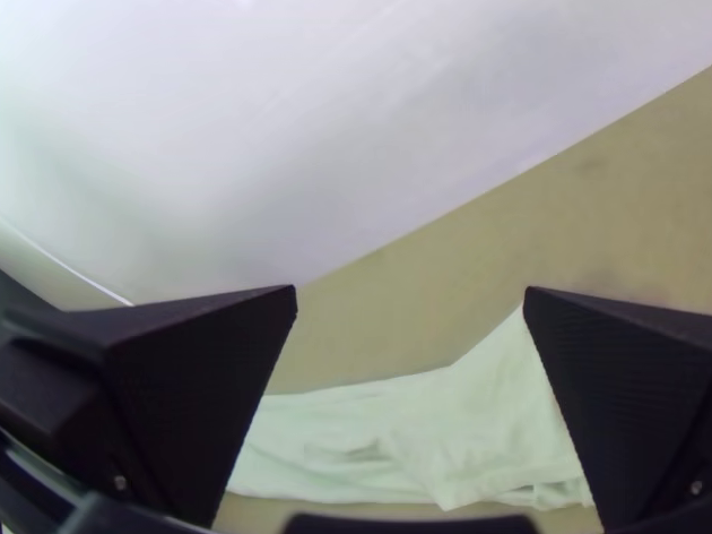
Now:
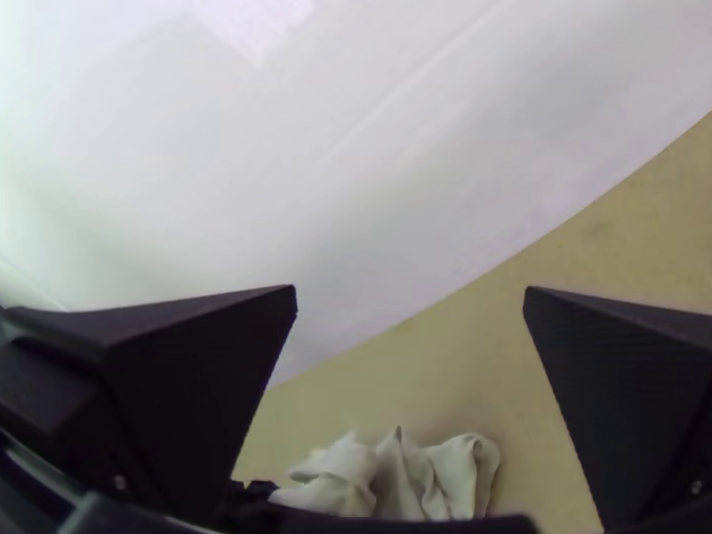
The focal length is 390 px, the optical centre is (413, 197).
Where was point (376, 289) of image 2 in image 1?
[353, 224]
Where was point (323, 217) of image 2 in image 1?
[301, 142]
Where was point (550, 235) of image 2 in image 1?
[541, 171]
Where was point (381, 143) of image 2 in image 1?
[367, 63]
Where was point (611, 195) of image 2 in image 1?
[608, 134]
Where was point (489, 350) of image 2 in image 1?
[470, 288]
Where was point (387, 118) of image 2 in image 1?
[375, 36]
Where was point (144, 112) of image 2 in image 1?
[122, 29]
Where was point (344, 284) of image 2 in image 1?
[319, 217]
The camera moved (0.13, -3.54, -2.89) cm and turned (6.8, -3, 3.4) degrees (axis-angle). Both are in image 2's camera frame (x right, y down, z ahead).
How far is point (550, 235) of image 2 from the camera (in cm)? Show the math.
In image 1: (541, 171)
Lens distortion: too large to triangulate
Estimated depth ≈ 46.1 cm
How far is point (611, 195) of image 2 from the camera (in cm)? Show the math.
In image 1: (608, 134)
Lens distortion: too large to triangulate
Estimated depth ≈ 42.3 cm
